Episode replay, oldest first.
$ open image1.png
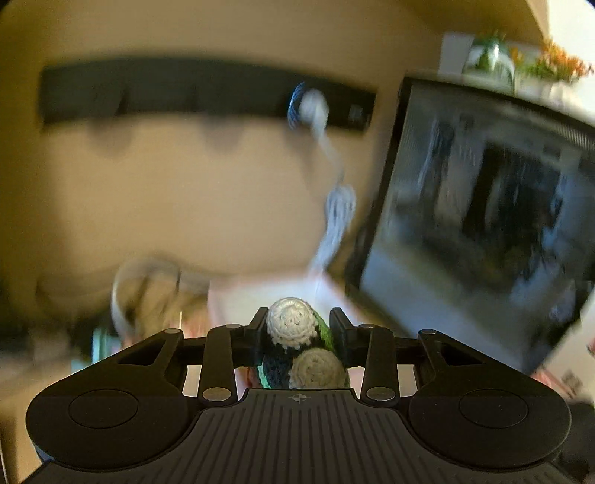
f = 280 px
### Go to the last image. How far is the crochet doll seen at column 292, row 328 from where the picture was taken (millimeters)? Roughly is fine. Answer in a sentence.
The crochet doll seen at column 292, row 328 sits about 112 mm away.

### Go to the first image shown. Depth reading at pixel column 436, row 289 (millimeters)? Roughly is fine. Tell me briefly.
About 372 mm from the camera.

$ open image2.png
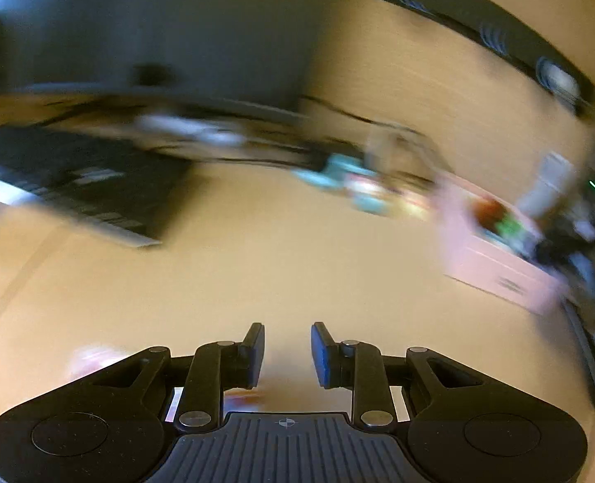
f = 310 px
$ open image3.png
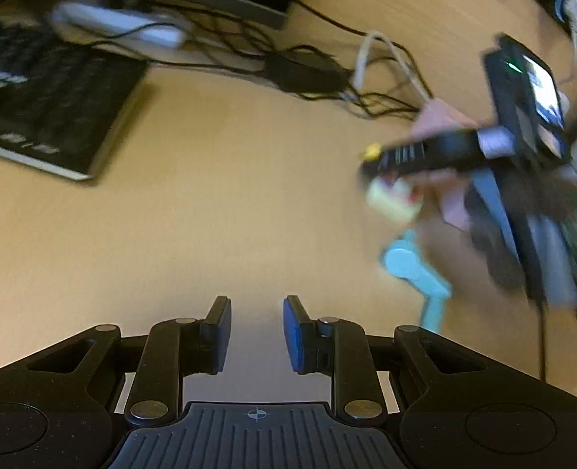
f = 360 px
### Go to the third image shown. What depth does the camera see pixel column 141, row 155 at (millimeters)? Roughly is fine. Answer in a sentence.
I'd say 252 mm.

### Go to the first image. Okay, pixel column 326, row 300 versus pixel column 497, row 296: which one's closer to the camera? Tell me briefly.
Pixel column 497, row 296, it seems.

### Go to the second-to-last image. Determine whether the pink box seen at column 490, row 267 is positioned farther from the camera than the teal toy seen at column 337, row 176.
No.

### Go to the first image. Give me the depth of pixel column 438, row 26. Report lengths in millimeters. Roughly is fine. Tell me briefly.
Roughly 400 mm from the viewpoint.

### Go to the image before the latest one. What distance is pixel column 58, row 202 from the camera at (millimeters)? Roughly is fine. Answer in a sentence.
The camera is 259 mm from pixel column 58, row 202.

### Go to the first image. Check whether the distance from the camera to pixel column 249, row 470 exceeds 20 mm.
Yes.

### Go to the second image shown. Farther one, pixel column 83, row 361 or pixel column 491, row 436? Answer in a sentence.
That would be pixel column 83, row 361.

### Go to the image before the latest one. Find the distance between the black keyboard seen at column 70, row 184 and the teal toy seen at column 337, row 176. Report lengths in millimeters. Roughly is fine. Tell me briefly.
Just about 351 mm.

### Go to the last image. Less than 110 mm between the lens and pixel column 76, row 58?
No.

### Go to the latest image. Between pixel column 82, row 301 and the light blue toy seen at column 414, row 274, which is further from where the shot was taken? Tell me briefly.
The light blue toy seen at column 414, row 274.

